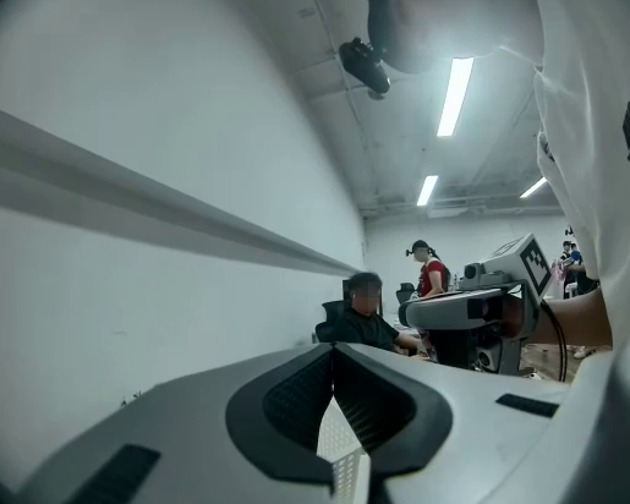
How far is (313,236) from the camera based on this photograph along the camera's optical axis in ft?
5.25

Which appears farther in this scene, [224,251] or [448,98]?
[448,98]

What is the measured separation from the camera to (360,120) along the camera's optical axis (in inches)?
78.39

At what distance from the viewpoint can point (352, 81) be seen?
1.50 metres

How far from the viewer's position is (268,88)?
1052 mm

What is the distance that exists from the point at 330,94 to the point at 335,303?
213.6cm

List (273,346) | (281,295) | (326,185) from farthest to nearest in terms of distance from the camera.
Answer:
(326,185), (281,295), (273,346)

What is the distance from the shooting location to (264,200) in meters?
0.99

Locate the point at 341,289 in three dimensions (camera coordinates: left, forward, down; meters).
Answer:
(-0.426, 2.907, 0.602)

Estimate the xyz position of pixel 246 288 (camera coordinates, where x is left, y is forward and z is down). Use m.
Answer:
(0.391, 1.024, 0.205)

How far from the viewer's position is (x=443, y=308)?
0.471 feet

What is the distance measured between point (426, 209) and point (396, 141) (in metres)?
2.60

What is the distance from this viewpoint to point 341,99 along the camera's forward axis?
1868 mm

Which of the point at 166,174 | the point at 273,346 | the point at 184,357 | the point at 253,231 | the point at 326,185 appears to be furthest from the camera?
the point at 326,185

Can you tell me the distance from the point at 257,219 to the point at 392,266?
4.62m

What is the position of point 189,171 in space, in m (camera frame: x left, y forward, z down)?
(0.447, 0.562, -0.277)

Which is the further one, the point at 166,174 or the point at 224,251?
the point at 224,251

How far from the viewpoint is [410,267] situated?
4.61 metres

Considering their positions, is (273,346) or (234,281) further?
(273,346)

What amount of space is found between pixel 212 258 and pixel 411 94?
281.9 cm

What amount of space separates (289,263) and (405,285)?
297.0 cm

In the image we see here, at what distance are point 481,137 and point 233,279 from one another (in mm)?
4171

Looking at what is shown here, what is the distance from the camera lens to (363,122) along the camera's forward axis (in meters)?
2.32
